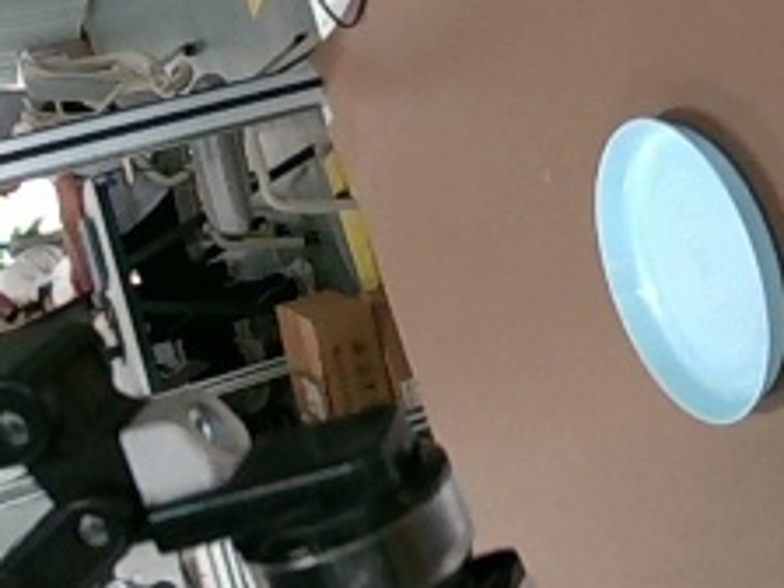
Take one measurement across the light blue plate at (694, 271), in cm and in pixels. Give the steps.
Real size ≈ 17.9 cm
Edges: (644, 121), (742, 413)
Size in pixels = √((742 - 644)² + (413 - 121)²) = 308 px
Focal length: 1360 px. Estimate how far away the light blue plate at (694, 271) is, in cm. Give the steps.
Distance = focal length · real size / size in pixels = 1360 · 17.9 / 308 = 79.0 cm
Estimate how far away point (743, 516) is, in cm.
83.4
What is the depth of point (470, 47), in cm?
106.2
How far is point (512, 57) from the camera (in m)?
0.995
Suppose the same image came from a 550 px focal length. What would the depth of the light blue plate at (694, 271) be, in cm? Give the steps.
Distance = focal length · real size / size in pixels = 550 · 17.9 / 308 = 32.0 cm
